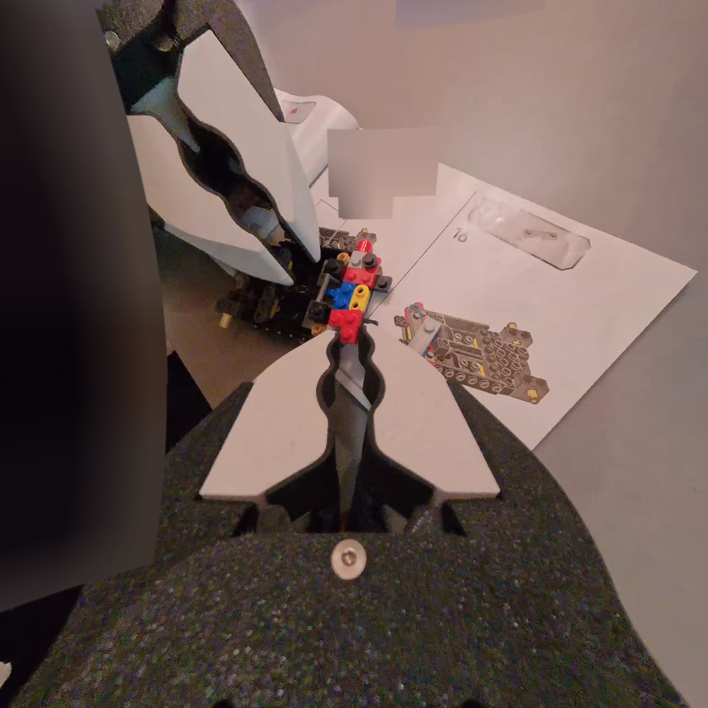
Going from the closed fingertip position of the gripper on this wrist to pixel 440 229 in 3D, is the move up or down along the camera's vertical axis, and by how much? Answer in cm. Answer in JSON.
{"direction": "up", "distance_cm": 5.6}

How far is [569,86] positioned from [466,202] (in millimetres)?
78

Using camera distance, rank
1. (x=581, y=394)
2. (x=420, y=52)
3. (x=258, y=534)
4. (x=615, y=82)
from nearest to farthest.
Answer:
1. (x=258, y=534)
2. (x=581, y=394)
3. (x=615, y=82)
4. (x=420, y=52)

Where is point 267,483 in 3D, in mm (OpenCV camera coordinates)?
(-19, 28, 65)

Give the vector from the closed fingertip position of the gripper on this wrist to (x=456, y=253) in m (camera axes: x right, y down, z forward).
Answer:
(0.054, -0.042, 0.008)

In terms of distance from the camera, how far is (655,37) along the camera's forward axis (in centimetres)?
14.4

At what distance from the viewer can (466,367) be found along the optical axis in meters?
0.137

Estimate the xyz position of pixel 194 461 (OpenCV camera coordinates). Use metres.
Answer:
(-0.038, 0.025, 0.070)

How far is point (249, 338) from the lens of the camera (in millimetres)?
185

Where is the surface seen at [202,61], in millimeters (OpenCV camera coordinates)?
(-59, -114, 116)

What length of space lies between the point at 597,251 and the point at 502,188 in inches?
2.17

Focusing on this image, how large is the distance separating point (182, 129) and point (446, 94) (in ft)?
0.492

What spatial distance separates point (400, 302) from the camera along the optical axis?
15.5cm

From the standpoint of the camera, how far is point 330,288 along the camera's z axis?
15.6 centimetres

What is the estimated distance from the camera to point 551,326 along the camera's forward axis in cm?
13.0

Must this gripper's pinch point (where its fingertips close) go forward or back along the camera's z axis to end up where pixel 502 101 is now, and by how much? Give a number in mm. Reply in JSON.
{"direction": "forward", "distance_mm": 20}

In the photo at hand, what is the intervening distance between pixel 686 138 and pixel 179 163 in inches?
8.51

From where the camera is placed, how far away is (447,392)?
0.090 m

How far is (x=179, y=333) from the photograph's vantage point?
20.7 cm

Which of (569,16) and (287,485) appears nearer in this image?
(287,485)

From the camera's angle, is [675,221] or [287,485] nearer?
[287,485]

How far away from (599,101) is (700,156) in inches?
2.05

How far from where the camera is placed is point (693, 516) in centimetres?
10.1

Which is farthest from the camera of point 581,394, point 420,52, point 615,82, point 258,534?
point 420,52

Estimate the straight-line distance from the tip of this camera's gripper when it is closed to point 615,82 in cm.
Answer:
17.9

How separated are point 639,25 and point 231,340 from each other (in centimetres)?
27.3

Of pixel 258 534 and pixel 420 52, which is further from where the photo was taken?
pixel 420 52
